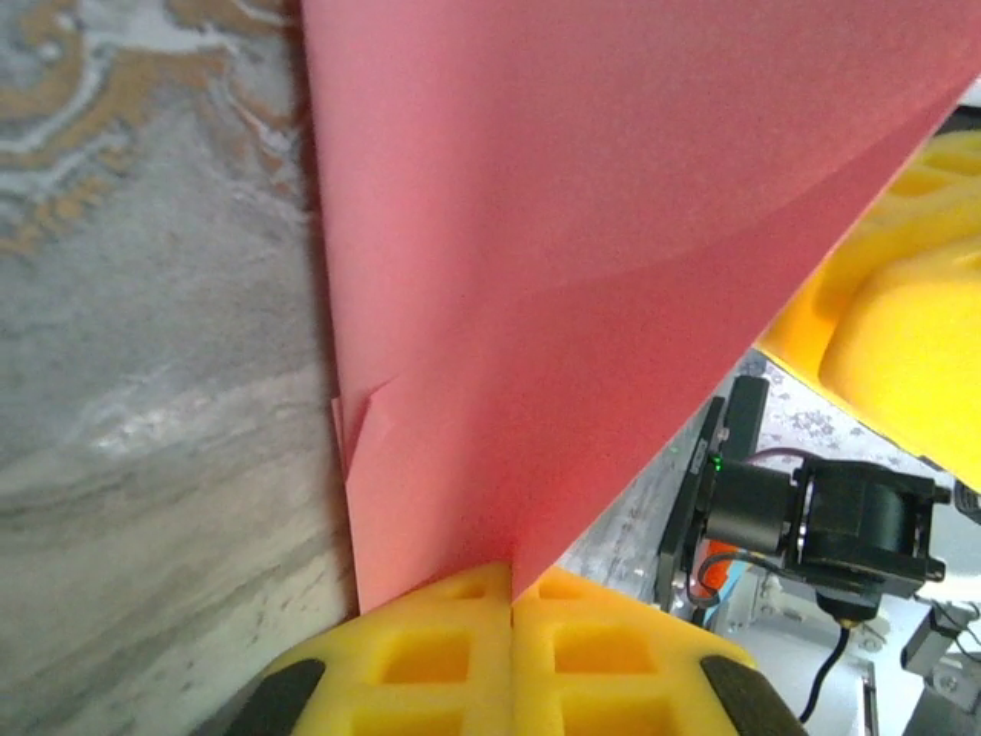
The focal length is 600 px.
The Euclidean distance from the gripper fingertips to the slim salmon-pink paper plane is 0.061 metres.
